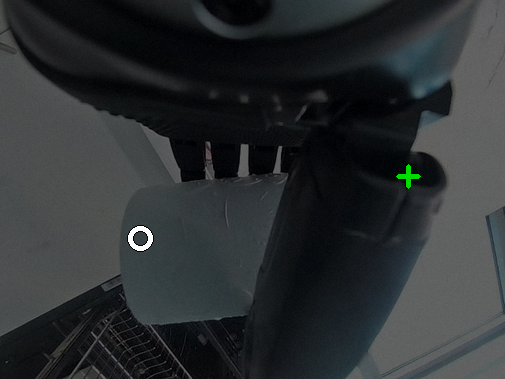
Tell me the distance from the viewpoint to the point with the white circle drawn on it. Around 10 cm
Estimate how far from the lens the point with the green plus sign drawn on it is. Around 5 cm
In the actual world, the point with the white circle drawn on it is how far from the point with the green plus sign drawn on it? Around 10 cm
